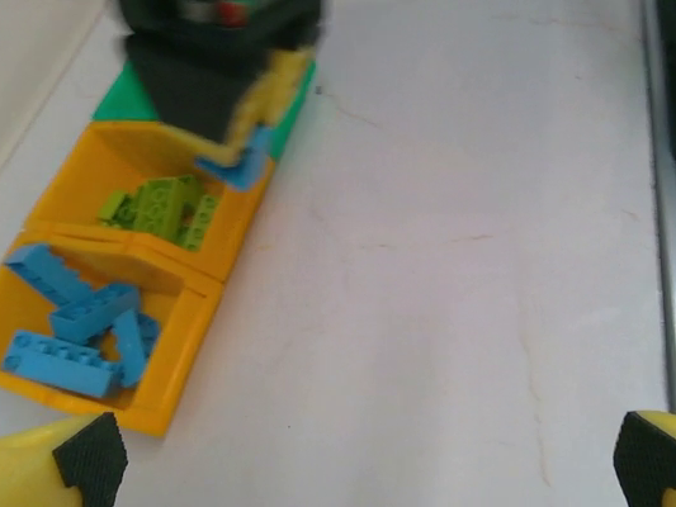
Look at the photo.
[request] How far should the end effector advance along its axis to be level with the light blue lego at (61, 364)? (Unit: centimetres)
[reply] approximately 22 cm
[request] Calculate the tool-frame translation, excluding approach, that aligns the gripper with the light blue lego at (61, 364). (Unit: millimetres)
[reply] 218 mm left, 157 mm down
